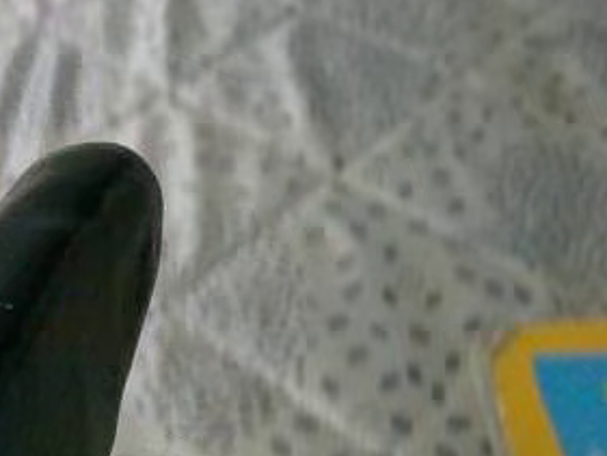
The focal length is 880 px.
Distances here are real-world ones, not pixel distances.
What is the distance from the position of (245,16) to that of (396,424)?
0.853ft

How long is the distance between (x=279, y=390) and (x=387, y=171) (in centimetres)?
11.9

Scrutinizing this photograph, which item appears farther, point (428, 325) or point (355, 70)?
point (355, 70)

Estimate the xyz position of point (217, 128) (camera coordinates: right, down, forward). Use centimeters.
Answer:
(-3.9, -4.6, 40.6)

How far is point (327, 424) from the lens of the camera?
11.68 inches

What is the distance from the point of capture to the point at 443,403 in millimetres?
300

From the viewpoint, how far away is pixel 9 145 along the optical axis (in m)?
0.401

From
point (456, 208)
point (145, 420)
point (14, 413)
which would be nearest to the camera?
point (14, 413)

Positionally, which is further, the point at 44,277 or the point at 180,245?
the point at 180,245

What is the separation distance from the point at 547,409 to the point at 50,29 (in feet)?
1.056

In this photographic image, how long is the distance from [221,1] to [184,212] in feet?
0.547

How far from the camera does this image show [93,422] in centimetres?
8.7

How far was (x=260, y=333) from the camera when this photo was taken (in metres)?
0.323

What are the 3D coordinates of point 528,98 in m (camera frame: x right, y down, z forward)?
(0.109, -0.063, 0.418)

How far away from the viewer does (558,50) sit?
0.447 m

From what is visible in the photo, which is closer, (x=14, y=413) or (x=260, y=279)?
(x=14, y=413)

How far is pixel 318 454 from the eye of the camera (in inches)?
11.36

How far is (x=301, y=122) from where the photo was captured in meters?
0.408

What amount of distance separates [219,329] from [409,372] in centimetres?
7.0

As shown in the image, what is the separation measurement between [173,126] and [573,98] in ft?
0.631

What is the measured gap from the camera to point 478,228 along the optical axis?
0.357 meters

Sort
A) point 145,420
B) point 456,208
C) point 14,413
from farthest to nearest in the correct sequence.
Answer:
point 456,208, point 145,420, point 14,413

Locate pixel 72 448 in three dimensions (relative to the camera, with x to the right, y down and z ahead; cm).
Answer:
(-2.0, 1.9, 8.1)
